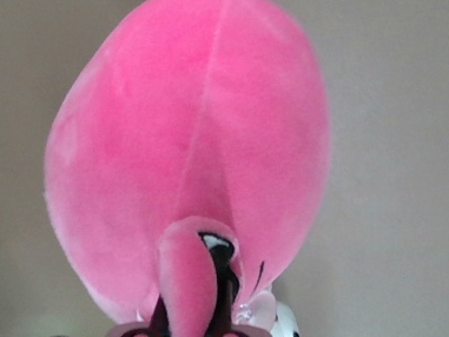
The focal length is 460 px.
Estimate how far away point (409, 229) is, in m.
0.58
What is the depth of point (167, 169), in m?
0.17
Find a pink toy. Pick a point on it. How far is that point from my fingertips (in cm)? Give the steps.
Where the fingertips would meet: at (196, 326), depth ~ 16.4 cm
Pink toy: at (191, 127), depth ~ 16.9 cm
Forward = object depth - fingertip depth = 16.9 - 16.4 = 0.5 cm
Right of the fingertips ~ -0.2 cm
Down from the fingertips ~ -7.2 cm
Distance = sqrt(forward**2 + right**2 + down**2) = sqrt(0.5**2 + (-0.2)**2 + (-7.2)**2) = 7.2 cm
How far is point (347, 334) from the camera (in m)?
0.70
